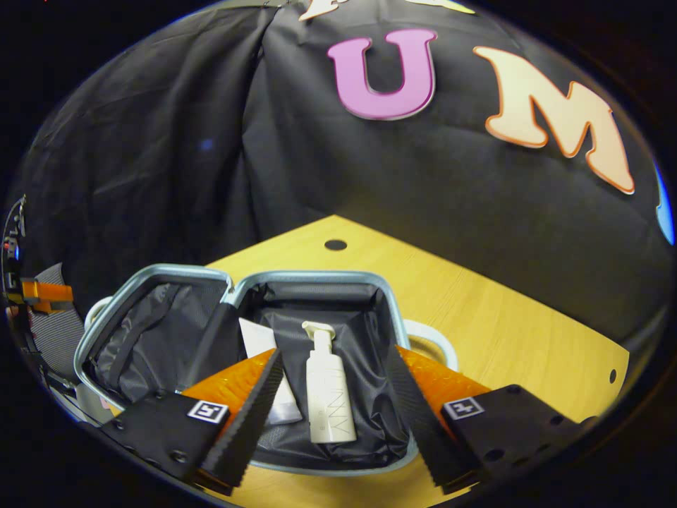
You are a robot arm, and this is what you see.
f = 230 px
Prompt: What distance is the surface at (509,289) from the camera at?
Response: 39.6 cm

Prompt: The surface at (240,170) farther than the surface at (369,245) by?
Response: 20.5 cm

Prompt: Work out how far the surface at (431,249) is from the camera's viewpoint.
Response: 51.2 cm

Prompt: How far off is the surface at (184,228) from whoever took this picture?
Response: 67.2 cm

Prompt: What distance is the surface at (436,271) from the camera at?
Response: 46.4 cm

